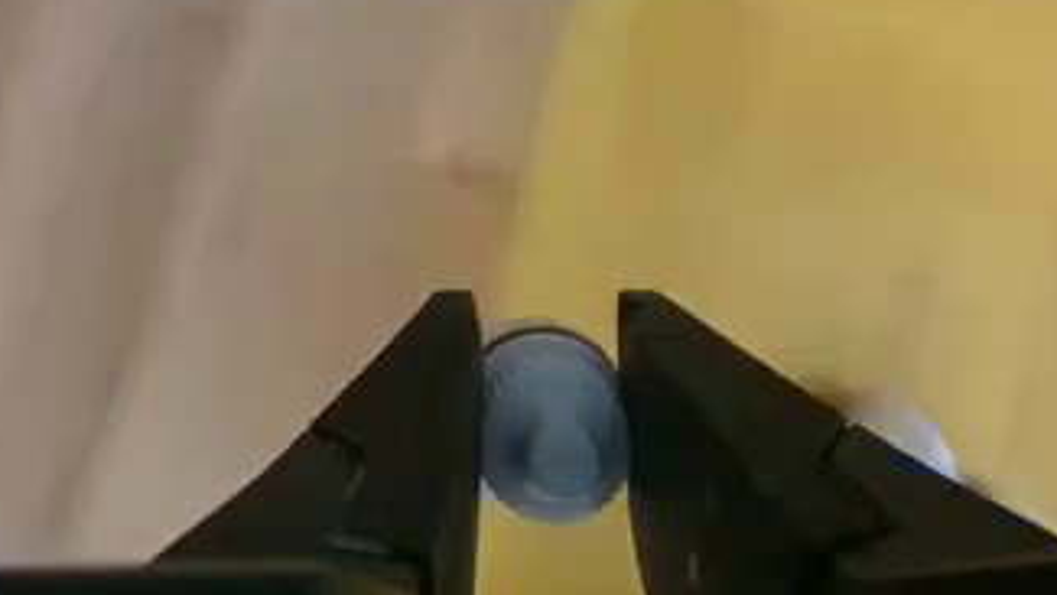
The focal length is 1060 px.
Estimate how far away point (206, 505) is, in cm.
24.3
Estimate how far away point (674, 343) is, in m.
0.092
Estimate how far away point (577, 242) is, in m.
0.261
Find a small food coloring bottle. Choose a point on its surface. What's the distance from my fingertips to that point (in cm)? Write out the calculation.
Where the fingertips would meet: at (572, 355), depth ~ 10.9 cm
Small food coloring bottle: at (551, 424), depth ~ 9.8 cm
Forward = object depth - fingertip depth = 9.8 - 10.9 = -1.1 cm
Right of the fingertips ~ -0.3 cm
Down from the fingertips ~ 0.4 cm
Total distance = sqrt(forward**2 + right**2 + down**2) = sqrt((-1.1)**2 + (-0.3)**2 + 0.4**2) = 1.2 cm
